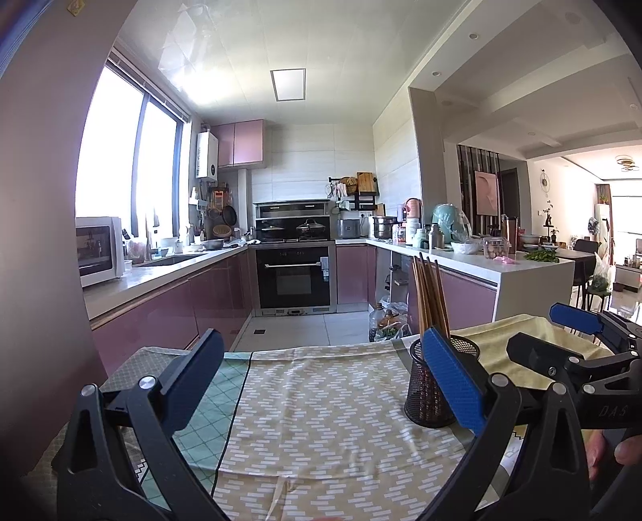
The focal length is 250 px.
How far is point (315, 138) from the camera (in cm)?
287.5
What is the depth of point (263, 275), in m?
2.47
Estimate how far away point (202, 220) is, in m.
2.35
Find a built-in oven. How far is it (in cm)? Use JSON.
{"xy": [295, 275], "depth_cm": 251.3}
